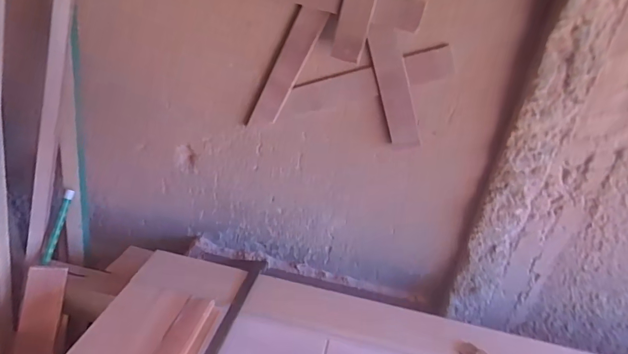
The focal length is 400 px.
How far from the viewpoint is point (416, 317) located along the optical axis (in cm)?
87.3

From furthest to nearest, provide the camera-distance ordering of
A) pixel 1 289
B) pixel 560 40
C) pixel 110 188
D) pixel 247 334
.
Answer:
pixel 110 188, pixel 1 289, pixel 247 334, pixel 560 40

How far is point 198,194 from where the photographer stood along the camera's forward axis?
1.133 m

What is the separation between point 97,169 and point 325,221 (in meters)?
0.670

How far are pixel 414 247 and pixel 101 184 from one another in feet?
2.976

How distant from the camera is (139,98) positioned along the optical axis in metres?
1.028

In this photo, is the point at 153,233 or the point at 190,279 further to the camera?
the point at 153,233

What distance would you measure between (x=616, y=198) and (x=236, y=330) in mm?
862

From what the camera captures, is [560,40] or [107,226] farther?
[107,226]

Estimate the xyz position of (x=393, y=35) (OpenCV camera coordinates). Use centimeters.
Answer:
(16.2, -28.9, 82.6)

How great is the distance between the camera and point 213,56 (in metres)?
0.946

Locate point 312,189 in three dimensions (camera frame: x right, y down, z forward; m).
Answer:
(-0.003, 0.033, 1.054)

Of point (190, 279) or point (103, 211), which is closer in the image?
point (190, 279)

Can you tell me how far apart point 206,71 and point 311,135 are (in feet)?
0.957

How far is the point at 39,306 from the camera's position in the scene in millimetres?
954

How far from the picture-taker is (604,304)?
100.5 centimetres

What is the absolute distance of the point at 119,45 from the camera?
3.169 ft

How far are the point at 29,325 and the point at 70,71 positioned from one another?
23.65 inches

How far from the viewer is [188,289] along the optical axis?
944 millimetres

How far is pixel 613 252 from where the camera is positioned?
0.936 metres

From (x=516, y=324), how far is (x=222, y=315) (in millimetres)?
774

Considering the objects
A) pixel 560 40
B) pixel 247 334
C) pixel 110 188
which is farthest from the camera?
pixel 110 188

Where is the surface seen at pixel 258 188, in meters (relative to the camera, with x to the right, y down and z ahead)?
(-0.150, 0.032, 1.092)
